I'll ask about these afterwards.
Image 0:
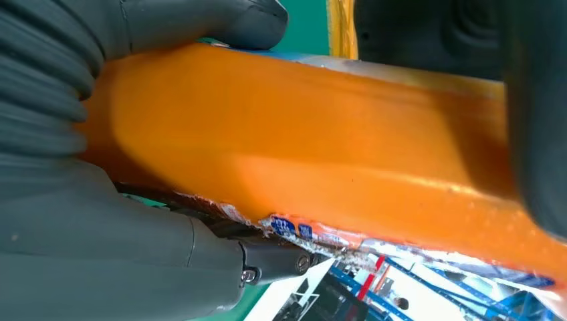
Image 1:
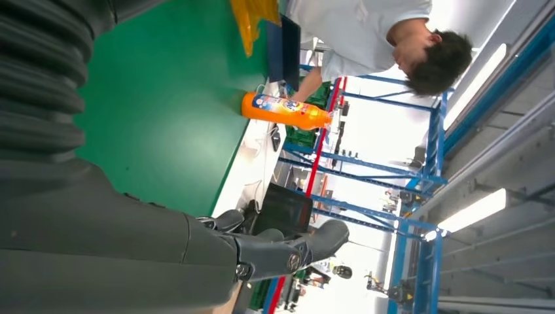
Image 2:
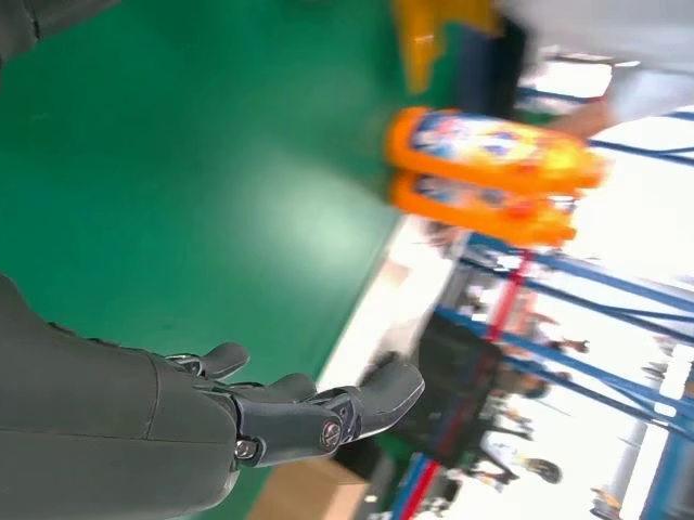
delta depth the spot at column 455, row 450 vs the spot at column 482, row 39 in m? 0.684
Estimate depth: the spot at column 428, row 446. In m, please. 1.403
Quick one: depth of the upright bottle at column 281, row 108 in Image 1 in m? 0.813
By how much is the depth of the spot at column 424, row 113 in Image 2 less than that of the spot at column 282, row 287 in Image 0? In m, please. 0.112
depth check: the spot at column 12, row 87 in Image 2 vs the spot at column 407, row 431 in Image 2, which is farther spot at column 407, row 431 in Image 2
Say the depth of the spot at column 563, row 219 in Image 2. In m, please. 0.667
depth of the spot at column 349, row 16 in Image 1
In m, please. 1.010
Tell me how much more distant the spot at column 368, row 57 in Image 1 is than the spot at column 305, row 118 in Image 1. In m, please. 0.272
